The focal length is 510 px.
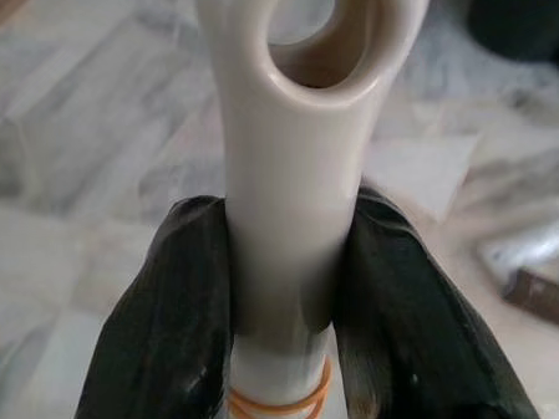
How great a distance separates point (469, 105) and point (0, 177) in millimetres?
941

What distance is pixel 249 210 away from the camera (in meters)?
0.07

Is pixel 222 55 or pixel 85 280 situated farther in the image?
pixel 85 280

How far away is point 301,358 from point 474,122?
1030mm

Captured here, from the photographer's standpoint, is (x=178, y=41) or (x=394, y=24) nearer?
(x=394, y=24)

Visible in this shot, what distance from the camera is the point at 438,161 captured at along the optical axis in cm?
98.2

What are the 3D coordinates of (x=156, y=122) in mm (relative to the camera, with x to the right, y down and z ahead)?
(-251, -177, 1016)

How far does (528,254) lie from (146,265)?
901 millimetres

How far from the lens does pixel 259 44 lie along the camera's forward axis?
5.7 cm

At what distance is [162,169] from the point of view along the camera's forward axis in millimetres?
959

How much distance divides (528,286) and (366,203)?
846 millimetres

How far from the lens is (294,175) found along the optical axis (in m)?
0.07

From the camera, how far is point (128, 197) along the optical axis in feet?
3.05

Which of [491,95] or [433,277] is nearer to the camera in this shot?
[433,277]

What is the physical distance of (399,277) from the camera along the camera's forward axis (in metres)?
0.07

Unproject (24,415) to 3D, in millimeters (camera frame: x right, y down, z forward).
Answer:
(-394, 319, 772)

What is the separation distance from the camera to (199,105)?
1.04 meters
